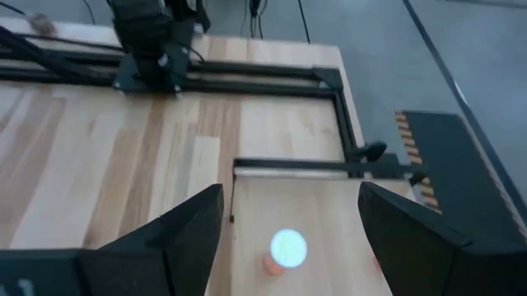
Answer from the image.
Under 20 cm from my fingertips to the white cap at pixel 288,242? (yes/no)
Yes
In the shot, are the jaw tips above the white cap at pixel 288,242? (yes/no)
Yes
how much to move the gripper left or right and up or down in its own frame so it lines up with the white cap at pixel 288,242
0.5 cm to the right, 7.4 cm down
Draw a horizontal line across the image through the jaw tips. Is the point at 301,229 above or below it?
Below
